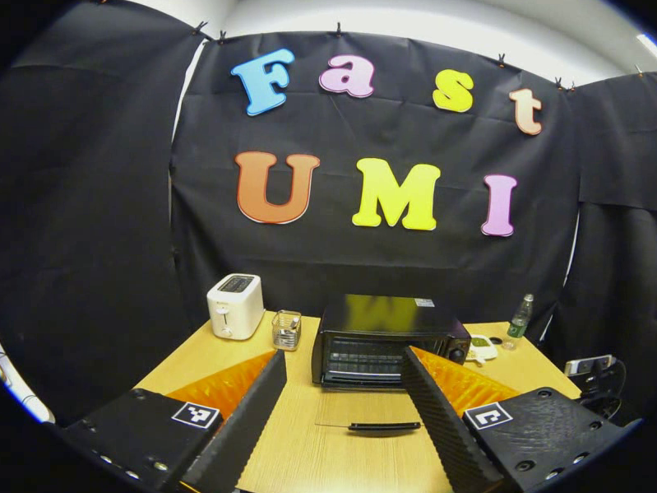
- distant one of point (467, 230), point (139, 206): point (467, 230)
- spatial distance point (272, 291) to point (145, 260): 496 millimetres
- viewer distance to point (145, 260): 759 millimetres
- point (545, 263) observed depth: 847 millimetres
